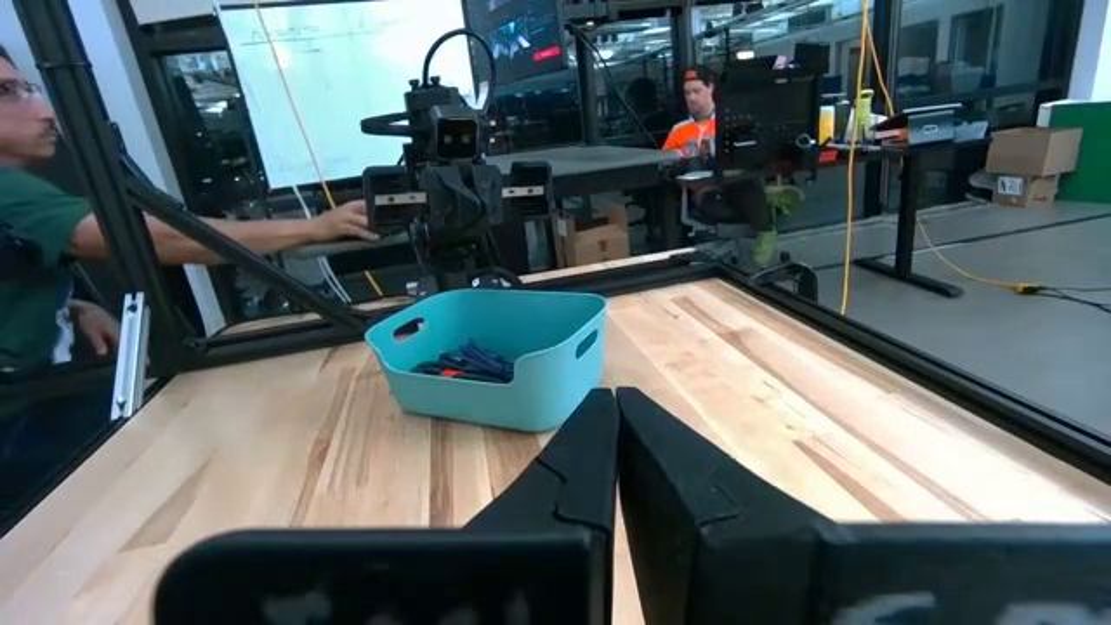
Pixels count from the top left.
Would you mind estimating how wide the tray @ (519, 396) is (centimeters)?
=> ~21.2 cm
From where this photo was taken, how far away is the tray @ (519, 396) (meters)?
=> ~0.447 m
